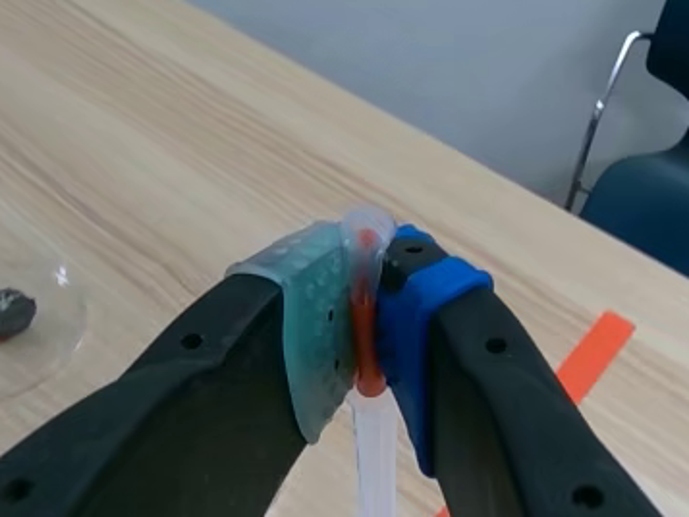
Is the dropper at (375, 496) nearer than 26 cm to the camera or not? yes
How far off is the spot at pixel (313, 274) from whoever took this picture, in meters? ~0.099 m
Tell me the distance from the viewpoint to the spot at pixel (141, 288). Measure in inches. ~16.4 in
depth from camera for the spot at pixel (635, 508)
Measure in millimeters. ~63 mm
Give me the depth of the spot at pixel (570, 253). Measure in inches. ~18.1 in
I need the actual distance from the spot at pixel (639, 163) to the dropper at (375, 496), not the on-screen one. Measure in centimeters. ~100.4 cm
